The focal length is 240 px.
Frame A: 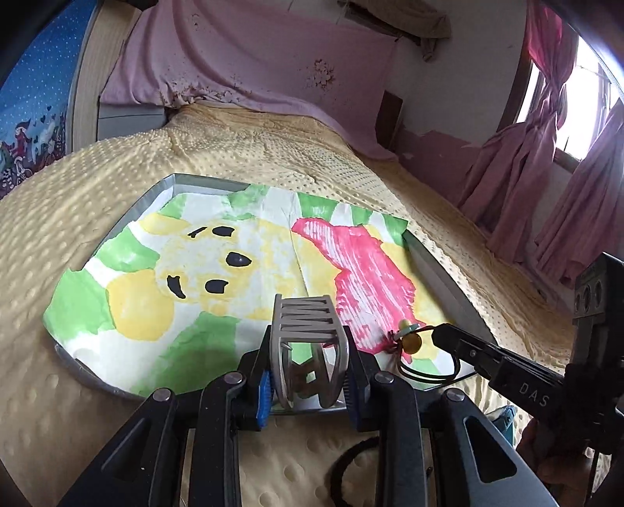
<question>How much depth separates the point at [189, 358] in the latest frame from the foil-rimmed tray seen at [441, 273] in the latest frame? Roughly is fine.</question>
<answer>About 16 cm further away.</answer>
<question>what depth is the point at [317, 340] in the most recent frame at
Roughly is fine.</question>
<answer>The point at [317, 340] in the most recent frame sits about 10 cm away.</answer>
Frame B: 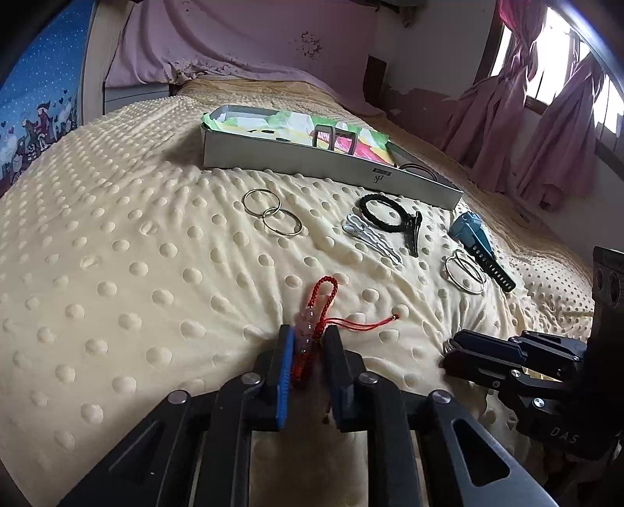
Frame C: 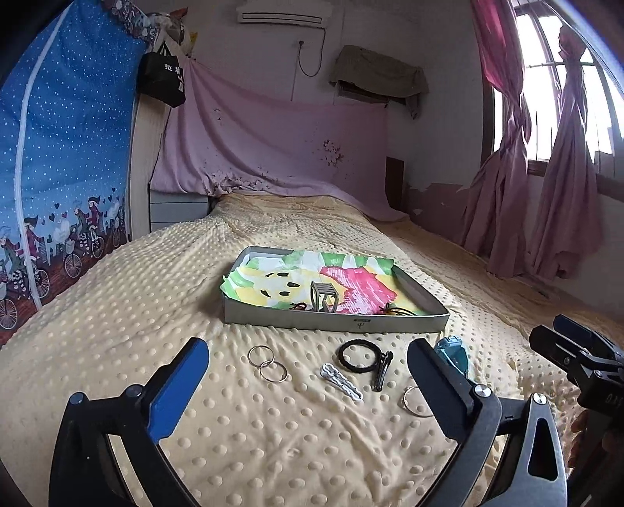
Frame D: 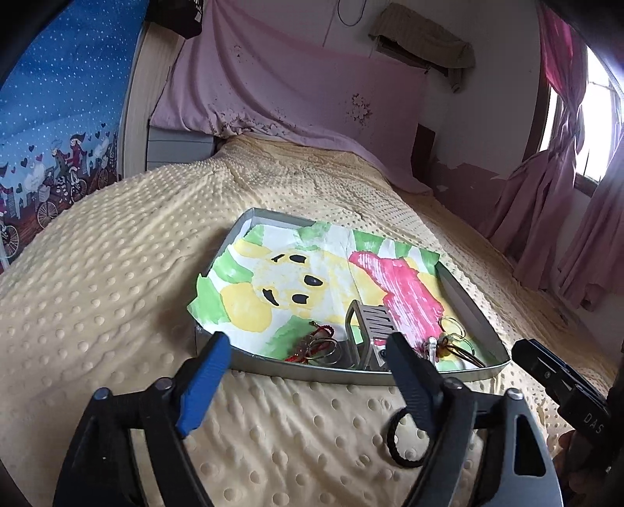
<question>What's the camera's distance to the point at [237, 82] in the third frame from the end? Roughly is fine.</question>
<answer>Around 91 cm.</answer>
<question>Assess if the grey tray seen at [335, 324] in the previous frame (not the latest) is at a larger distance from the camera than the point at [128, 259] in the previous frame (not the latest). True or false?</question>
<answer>false</answer>
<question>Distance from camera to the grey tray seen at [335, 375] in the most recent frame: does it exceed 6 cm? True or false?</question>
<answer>true</answer>
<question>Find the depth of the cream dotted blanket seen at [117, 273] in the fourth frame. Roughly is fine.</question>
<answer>Roughly 18 cm.</answer>
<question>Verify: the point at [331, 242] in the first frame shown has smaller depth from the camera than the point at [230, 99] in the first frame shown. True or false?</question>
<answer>true</answer>
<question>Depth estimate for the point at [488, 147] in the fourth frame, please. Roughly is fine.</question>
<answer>It's roughly 98 cm from the lens.</answer>
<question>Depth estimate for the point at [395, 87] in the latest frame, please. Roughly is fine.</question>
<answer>Estimated at 124 cm.</answer>
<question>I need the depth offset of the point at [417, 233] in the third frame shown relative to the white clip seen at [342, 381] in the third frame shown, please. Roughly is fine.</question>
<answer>111 cm farther.</answer>
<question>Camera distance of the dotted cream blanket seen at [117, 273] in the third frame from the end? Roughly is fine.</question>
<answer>Close to 9 cm.</answer>
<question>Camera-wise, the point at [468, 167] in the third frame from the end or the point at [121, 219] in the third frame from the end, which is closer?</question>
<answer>The point at [121, 219] in the third frame from the end sits closer.</answer>
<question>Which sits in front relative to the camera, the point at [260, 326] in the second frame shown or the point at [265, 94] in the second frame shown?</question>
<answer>The point at [260, 326] in the second frame shown sits closer.</answer>
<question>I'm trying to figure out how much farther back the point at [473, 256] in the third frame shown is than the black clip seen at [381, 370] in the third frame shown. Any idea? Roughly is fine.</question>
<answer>About 72 cm further away.</answer>
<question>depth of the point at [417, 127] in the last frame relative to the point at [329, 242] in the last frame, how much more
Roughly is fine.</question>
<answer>Just about 103 cm.</answer>
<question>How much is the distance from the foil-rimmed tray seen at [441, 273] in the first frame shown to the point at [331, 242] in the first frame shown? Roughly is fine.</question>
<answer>I'd say 15 cm.</answer>
